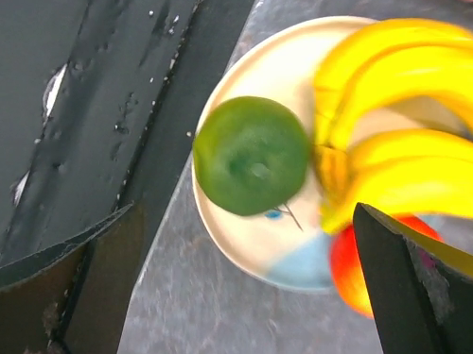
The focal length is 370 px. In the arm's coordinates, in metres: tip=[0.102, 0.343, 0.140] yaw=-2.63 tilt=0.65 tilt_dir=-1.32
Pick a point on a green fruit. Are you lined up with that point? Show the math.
Green fruit: pixel (252, 155)
Where the gripper would land, going straight down: (227, 171)
Error right in the picture ≈ 0.013 m
Error up in the picture ≈ 0.010 m
Picture right, in the arm's axes = (cos(yaw), sin(yaw)) = (cos(-2.63), sin(-2.63)) = (-0.872, -0.490)
Picture up, in the arm's axes = (-sin(yaw), cos(yaw)) = (0.490, -0.872)
Move = error right · picture right + error up · picture up = 0.013 · (-0.872, -0.490) + 0.010 · (0.490, -0.872) = (-0.006, -0.015) m
Target = tip + move = (0.102, 0.343) + (-0.006, -0.015) = (0.096, 0.328) m
Length of the move = √((-0.006)² + (-0.015)²) = 0.016 m
Lined up (within 0.02 m)? 0.016 < 0.02, so yes
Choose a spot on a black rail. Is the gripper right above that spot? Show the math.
Black rail: pixel (95, 76)
Where the gripper would land, going straight down: (227, 171)
Error right in the picture ≈ -0.077 m
Error up in the picture ≈ 0.053 m
Picture right, in the arm's axes = (cos(yaw), sin(yaw)) = (cos(-2.63), sin(-2.63)) = (-0.872, -0.490)
Picture up, in the arm's axes = (-sin(yaw), cos(yaw)) = (0.490, -0.872)
Move = error right · picture right + error up · picture up = -0.077 · (-0.872, -0.490) + 0.053 · (0.490, -0.872) = (0.093, -0.008) m
Target = tip + move = (0.102, 0.343) + (0.093, -0.008) = (0.195, 0.335) m
Length of the move = √(0.093² + (-0.008)²) = 0.093 m
Lined up (within 0.02 m)? 0.093 ≥ 0.02, so no
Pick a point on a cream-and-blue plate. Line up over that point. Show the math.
Cream-and-blue plate: pixel (265, 251)
Where the gripper would land, going straight down: (227, 171)
Error right in the picture ≈ 0.035 m
Error up in the picture ≈ -0.080 m
Picture right, in the arm's axes = (cos(yaw), sin(yaw)) = (cos(-2.63), sin(-2.63)) = (-0.872, -0.490)
Picture up, in the arm's axes = (-sin(yaw), cos(yaw)) = (0.490, -0.872)
Move = error right · picture right + error up · picture up = 0.035 · (-0.872, -0.490) + (-0.080) · (0.490, -0.872) = (-0.070, 0.053) m
Target = tip + move = (0.102, 0.343) + (-0.070, 0.053) = (0.032, 0.396) m
Length of the move = √((-0.070)² + 0.053²) = 0.088 m
Lined up already (within 0.02 m)? 0.088 ≥ 0.02, so no
